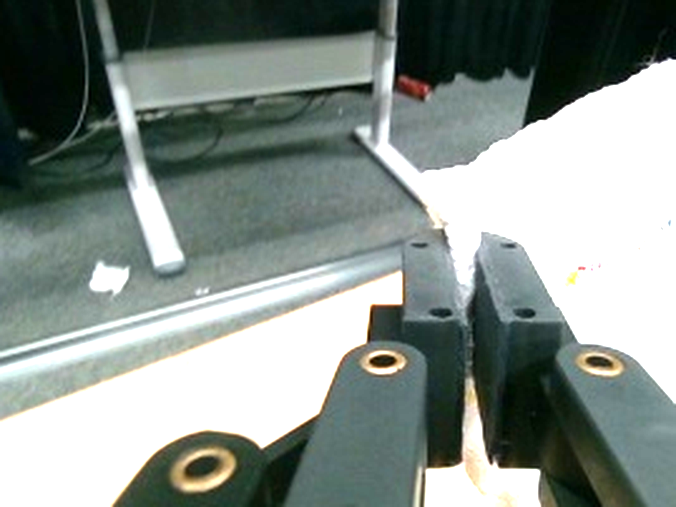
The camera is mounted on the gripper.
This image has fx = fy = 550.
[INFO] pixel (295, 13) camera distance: 183 centimetres
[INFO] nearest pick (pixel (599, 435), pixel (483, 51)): pixel (599, 435)
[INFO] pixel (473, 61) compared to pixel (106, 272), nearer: pixel (106, 272)
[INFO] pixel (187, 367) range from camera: 37 centimetres
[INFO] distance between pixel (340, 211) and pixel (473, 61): 117 centimetres
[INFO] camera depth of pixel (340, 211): 158 centimetres
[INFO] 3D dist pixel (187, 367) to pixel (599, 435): 34 centimetres
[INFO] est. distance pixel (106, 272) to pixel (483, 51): 178 centimetres
